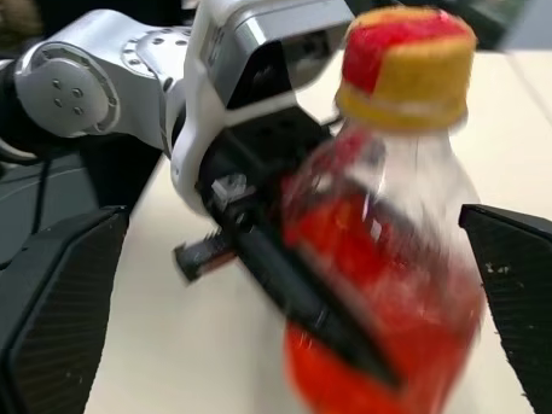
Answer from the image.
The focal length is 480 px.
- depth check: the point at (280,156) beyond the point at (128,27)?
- No
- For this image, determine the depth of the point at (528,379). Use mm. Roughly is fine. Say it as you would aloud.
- Eighty-six millimetres
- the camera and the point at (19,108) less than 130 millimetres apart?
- No
